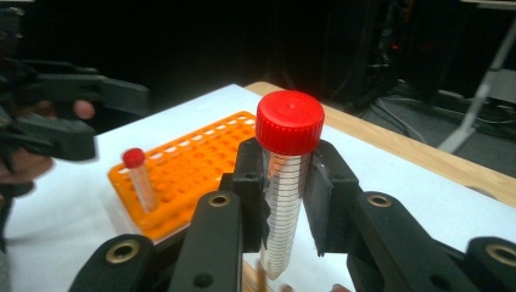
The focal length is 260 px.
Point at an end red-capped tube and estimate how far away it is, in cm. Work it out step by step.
Location: (289, 112)
Opposite edges: (257, 117), (322, 128)
Size in the image = sqrt((322 - 257)**2 + (128 - 117)**2) = 66 px
Physical size ~ 1.7 cm
Distance from the camera = focal length * physical size / size in the image = 260 * 1.7 / 66 = 6.7 cm
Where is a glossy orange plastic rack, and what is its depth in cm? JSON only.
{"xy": [186, 163], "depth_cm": 36.9}
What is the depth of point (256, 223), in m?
0.079
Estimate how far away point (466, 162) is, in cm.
43.6
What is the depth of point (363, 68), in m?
1.520
